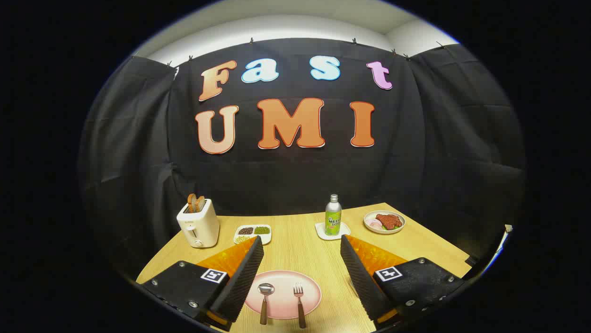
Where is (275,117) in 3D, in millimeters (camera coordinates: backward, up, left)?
(-782, 300, 109)

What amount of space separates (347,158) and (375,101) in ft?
1.529

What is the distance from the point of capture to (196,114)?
0.757 meters

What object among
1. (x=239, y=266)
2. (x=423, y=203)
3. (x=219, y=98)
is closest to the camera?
(x=239, y=266)

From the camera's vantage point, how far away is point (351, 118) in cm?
80.1

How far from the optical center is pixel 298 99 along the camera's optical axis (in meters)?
0.774

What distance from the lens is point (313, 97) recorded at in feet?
2.543

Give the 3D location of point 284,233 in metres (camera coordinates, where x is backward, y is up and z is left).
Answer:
(-0.580, -0.314, 0.047)

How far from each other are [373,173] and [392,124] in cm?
39.2

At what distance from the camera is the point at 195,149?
2.581 feet

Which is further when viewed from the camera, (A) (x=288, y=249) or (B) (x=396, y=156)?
(B) (x=396, y=156)

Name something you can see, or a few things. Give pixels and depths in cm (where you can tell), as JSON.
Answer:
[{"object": "light wooden worktop", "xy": [303, 244], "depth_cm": 50.1}, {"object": "small white divided dish", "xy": [253, 232]}, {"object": "round dish", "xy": [384, 221], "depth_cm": 54.6}, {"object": "pink plate", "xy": [283, 293]}, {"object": "fork", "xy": [299, 303]}, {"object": "white coaster", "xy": [321, 232], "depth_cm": 56.7}]

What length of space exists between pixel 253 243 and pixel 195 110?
98.4 cm

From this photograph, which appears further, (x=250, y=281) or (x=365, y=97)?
(x=365, y=97)

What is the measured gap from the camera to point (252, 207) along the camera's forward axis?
841 millimetres

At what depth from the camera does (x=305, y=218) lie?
27.81 inches

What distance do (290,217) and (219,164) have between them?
0.511 meters

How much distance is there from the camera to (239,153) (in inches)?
31.54
